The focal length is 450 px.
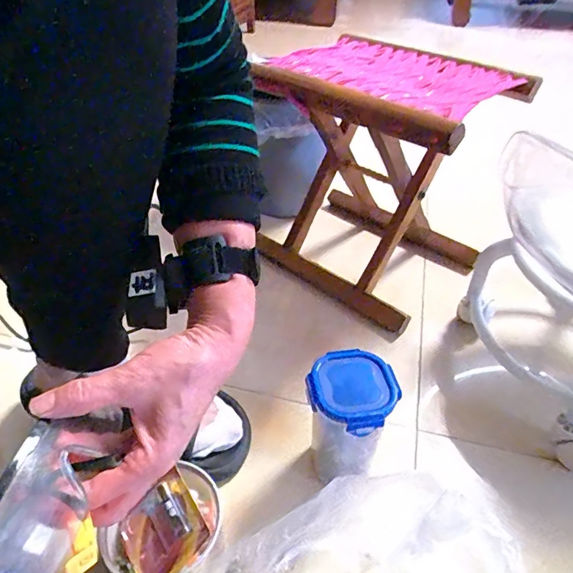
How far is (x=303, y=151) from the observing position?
0.767 metres

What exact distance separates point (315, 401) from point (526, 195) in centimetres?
35.5

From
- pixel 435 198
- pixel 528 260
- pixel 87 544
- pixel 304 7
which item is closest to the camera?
pixel 87 544

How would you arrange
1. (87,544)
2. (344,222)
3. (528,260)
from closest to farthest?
(87,544) < (528,260) < (344,222)

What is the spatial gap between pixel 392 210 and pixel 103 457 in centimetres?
67.9

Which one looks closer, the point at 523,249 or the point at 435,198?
the point at 523,249

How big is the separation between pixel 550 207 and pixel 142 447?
457 millimetres

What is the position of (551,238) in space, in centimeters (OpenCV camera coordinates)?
(29.4, -5.3, 50.0)

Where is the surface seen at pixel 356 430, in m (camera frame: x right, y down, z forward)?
(0.062, 0.126, 0.395)

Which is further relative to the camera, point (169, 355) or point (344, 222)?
point (344, 222)

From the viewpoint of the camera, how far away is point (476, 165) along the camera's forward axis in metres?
0.788

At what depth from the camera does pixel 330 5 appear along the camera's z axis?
236.0 cm

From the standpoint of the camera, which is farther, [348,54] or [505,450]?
[348,54]

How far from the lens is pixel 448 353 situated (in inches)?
26.41

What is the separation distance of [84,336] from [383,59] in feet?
1.790

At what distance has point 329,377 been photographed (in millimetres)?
425

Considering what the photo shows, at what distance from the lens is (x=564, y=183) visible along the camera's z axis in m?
0.404

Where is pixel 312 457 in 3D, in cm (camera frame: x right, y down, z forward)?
(3.0, 19.4, 50.9)

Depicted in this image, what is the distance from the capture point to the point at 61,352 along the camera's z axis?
0.401 metres

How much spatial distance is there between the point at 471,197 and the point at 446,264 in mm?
162

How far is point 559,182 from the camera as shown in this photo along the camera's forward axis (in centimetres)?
41.2

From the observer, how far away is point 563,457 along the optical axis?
0.499 metres
